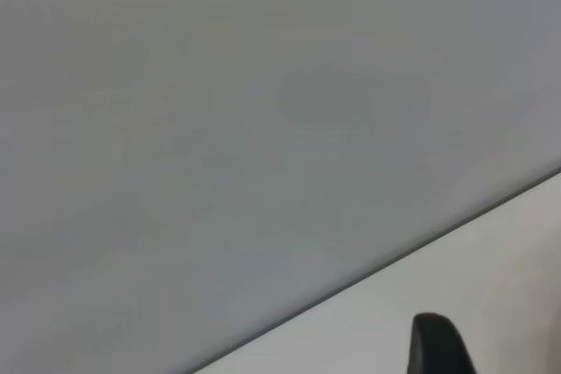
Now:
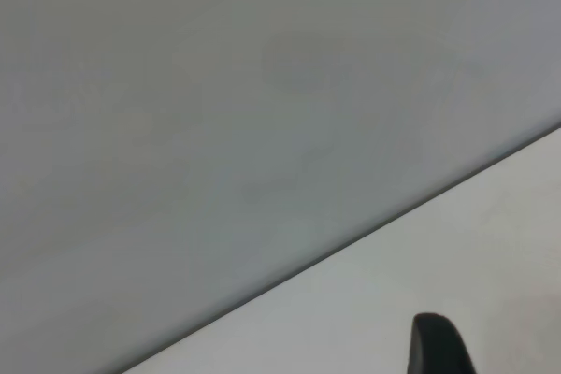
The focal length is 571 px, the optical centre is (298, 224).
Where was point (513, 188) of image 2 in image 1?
[515, 229]
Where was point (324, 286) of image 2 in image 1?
[333, 321]
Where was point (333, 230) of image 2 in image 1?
[342, 268]
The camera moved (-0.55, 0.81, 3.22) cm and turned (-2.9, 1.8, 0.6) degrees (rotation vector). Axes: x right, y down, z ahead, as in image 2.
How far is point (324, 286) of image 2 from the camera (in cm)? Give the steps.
Match in image 1: (333, 321)
Lens distortion: small
Without the rotation = (333, 321) rotated by (2.9, -1.8, -0.6) degrees = (316, 291)
Disparity in x = 316 - 324 = -8 px, too small to triangulate
Depth by eye: about 45.2 cm
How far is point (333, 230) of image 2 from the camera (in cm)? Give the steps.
Match in image 1: (342, 268)
Lens distortion: small
Without the rotation = (342, 268) rotated by (2.9, -1.8, -0.6) degrees = (324, 239)
Disparity in x = 324 - 333 = -9 px, too small to triangulate
Depth by eye: about 46.7 cm
